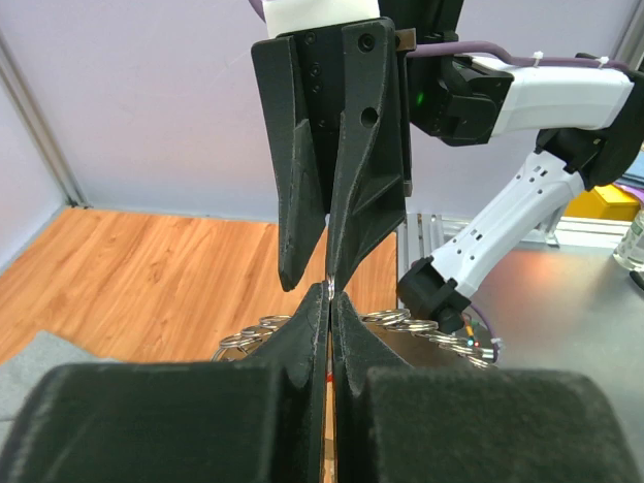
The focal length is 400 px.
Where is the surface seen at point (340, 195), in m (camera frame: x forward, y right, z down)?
(0.181, 0.008, -0.021)

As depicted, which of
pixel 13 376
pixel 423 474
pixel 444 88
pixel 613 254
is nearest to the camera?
pixel 423 474

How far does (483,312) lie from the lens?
0.652 metres

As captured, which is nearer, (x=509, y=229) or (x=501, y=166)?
(x=509, y=229)

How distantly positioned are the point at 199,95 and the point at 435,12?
570 millimetres

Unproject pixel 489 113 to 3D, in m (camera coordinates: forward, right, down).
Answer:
(0.305, 0.128, -0.098)

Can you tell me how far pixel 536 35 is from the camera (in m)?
0.602

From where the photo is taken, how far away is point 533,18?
1.930ft

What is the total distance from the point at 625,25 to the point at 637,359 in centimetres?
49.6

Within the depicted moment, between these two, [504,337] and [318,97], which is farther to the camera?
[504,337]

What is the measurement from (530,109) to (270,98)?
0.850 ft

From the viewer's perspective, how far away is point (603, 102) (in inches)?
15.14

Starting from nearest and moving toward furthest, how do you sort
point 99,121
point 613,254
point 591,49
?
point 591,49
point 613,254
point 99,121

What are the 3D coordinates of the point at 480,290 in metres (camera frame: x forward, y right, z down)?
(0.687, 0.274, 0.085)

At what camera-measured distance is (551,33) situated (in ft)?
1.961

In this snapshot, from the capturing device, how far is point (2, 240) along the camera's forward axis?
0.758 metres

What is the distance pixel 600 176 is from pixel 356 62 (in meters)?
0.394

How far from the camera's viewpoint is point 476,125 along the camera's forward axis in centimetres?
30.9

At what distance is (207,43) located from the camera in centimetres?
66.9

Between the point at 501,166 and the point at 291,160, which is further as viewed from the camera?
the point at 501,166

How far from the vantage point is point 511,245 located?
19.36 inches

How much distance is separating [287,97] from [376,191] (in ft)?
0.207

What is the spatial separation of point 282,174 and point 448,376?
0.556 feet
